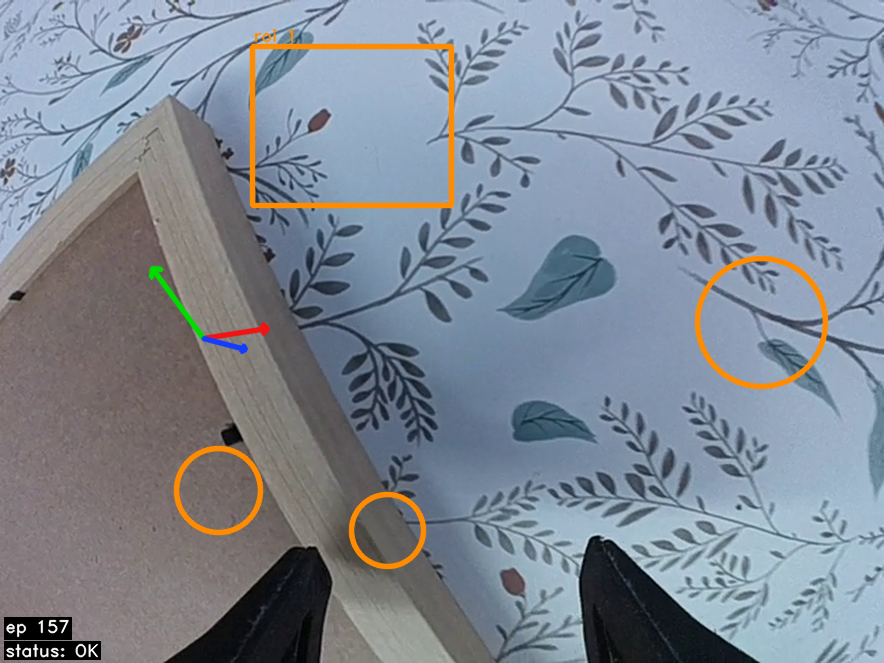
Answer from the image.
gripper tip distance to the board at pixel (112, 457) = 11 centimetres
